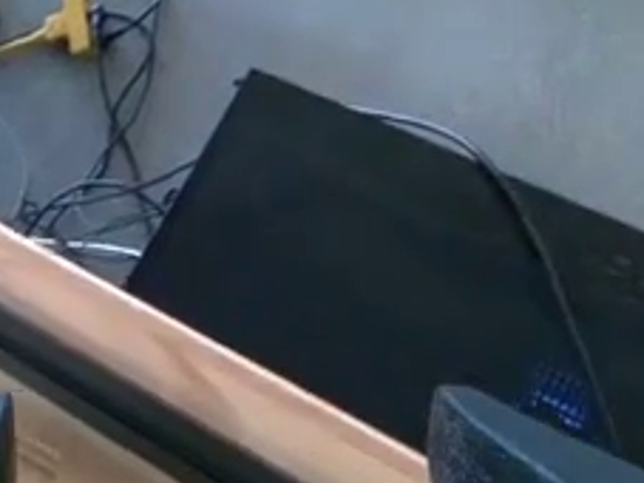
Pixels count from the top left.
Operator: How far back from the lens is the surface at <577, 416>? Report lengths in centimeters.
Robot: 65.5 centimeters
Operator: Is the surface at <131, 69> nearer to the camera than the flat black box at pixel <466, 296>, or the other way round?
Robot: the flat black box at pixel <466, 296>
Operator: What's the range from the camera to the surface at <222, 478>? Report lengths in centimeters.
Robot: 31.5 centimeters
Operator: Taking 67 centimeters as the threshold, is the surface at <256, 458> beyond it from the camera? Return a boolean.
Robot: false
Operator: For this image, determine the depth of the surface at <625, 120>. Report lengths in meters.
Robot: 1.238 meters
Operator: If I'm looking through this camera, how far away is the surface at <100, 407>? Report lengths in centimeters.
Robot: 33.2 centimeters
